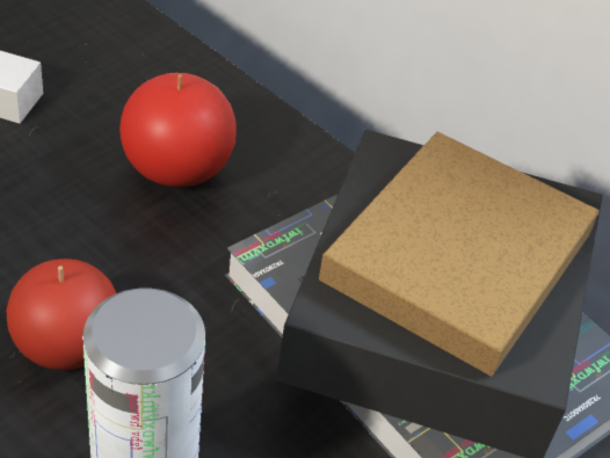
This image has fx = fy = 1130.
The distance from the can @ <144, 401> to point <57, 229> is 249 mm.
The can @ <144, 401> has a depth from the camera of 485 mm.
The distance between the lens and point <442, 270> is 584 mm.
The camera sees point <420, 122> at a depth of 917 mm.
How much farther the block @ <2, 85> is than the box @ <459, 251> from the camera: 158 mm.
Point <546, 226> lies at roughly 614 mm from the camera.
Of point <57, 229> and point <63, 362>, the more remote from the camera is point <57, 229>.
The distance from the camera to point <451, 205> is 618 mm.
